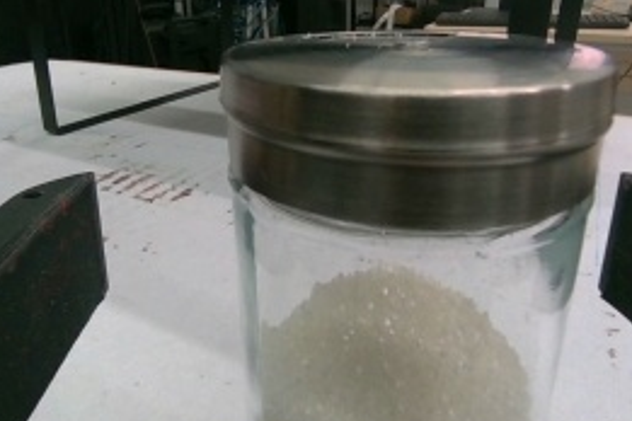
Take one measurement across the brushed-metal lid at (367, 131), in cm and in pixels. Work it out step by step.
True span ~ 4.1 cm
Endpoints: (231, 131), (604, 131)
Span in pixels = 604 - 231 = 373 px
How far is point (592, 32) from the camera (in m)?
1.13
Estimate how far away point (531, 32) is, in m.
0.20
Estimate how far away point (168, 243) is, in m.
0.23
